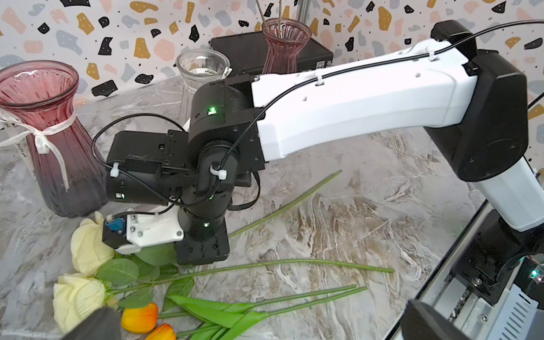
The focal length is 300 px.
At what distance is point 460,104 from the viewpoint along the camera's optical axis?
246mm

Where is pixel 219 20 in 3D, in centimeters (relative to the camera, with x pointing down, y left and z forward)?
(-39.7, 15.1, 81.4)

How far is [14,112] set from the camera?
33.0cm

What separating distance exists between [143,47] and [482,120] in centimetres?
70.8

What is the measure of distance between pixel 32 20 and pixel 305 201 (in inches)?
23.43

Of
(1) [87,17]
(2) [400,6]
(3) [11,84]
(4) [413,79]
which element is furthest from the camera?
(2) [400,6]

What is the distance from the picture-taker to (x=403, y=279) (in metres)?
0.494

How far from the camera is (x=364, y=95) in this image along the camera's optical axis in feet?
0.765

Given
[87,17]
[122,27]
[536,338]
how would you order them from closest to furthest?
[536,338] < [87,17] < [122,27]

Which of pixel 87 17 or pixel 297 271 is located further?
pixel 87 17

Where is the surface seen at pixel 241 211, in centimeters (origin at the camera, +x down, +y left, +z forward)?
(6.7, 5.6, 52.8)

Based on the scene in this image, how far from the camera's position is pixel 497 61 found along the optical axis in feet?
0.762

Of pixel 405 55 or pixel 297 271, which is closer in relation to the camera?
pixel 405 55

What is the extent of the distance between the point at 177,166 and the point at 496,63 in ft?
0.889

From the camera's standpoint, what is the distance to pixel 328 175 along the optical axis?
612 mm

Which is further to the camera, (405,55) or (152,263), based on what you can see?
(152,263)

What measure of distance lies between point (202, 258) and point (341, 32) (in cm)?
82.3

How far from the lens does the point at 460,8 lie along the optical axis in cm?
69.3

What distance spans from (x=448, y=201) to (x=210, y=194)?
55.0cm

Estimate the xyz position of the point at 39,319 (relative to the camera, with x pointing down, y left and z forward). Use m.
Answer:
(0.179, 0.300, 0.380)

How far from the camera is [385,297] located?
1.542 feet

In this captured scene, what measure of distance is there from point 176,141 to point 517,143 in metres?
0.313

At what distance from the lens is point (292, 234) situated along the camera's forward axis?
0.513 meters
